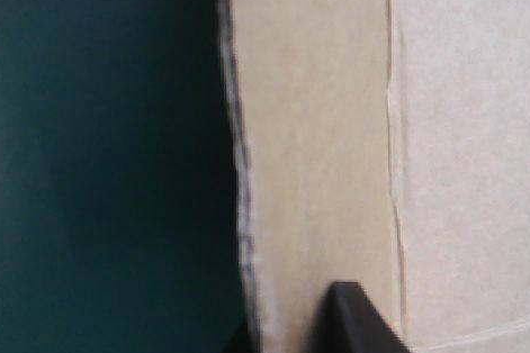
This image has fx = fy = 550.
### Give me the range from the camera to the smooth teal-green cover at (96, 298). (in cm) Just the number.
16.0

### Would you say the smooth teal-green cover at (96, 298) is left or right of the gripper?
left

